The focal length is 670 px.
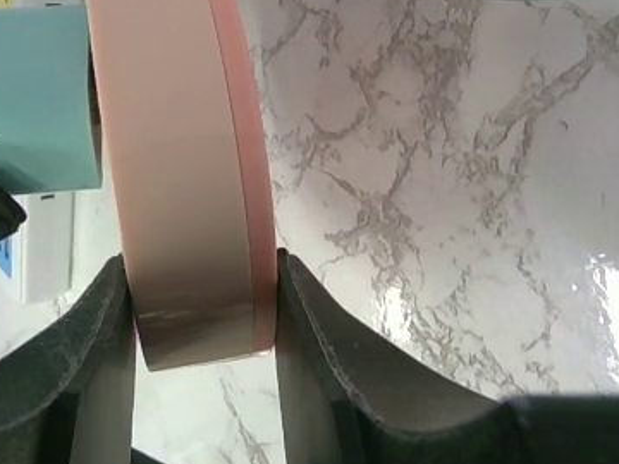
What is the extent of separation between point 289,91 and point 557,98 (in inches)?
3.43

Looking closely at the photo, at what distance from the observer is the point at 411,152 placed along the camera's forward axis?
0.628ft

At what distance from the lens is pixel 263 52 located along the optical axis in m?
0.223

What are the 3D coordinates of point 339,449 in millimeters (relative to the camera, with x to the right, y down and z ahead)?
(3, 25, 81)

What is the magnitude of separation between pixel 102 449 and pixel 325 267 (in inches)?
5.32

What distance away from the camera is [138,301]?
123 millimetres

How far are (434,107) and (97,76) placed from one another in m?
0.100

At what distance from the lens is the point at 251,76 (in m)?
0.119

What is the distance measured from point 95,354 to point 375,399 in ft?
0.126

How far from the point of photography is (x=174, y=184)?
0.116 meters

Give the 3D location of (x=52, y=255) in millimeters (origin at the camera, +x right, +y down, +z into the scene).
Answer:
(-137, 13, 347)

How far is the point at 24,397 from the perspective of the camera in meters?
0.072

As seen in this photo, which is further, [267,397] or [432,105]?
[267,397]

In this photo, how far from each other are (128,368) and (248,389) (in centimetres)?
15.2

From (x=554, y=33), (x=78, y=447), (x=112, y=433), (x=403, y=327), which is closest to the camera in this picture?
(x=78, y=447)

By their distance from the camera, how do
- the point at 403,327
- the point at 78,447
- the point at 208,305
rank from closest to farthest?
the point at 78,447
the point at 208,305
the point at 403,327

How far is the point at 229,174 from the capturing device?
11.8 cm

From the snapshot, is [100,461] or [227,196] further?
[227,196]

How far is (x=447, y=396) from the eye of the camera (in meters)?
0.077

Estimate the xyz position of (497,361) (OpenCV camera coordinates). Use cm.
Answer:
(4.9, 3.4, 18.8)

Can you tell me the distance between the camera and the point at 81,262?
351 mm

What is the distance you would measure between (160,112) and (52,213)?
0.247 m

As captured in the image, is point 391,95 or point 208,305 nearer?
point 208,305
